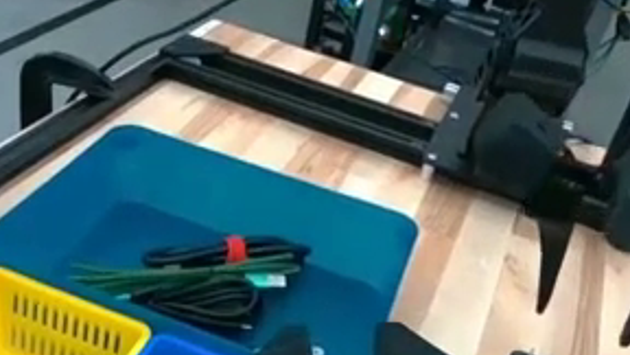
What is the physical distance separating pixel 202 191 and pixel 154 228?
1.94 inches

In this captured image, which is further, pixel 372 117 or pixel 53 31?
pixel 53 31

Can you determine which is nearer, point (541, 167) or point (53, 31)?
point (541, 167)

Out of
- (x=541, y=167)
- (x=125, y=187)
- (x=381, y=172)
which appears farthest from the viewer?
(x=381, y=172)

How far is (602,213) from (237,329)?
39.9cm

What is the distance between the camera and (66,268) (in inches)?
19.78

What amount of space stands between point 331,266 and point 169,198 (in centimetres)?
14.5

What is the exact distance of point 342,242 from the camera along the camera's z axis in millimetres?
554

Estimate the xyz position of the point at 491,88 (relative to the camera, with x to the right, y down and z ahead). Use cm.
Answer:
(16.3, -8.1, 67.7)

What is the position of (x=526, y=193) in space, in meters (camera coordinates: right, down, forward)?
(0.115, 0.010, 0.395)

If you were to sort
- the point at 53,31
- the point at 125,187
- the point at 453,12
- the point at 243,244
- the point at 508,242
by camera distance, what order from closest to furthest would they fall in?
1. the point at 243,244
2. the point at 125,187
3. the point at 508,242
4. the point at 53,31
5. the point at 453,12

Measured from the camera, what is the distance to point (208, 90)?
2.593 ft

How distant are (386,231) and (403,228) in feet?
0.046

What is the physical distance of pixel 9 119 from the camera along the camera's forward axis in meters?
2.293

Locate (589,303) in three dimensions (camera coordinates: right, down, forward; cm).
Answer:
(23.3, 10.8, 60.4)

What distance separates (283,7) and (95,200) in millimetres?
3122

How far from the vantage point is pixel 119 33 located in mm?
2999

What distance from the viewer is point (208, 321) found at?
479 millimetres

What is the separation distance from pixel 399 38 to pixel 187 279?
8.677ft

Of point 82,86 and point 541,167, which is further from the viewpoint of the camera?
point 82,86

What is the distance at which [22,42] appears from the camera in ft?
9.083

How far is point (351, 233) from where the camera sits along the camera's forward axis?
0.549 metres

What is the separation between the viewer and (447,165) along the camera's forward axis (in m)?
0.714
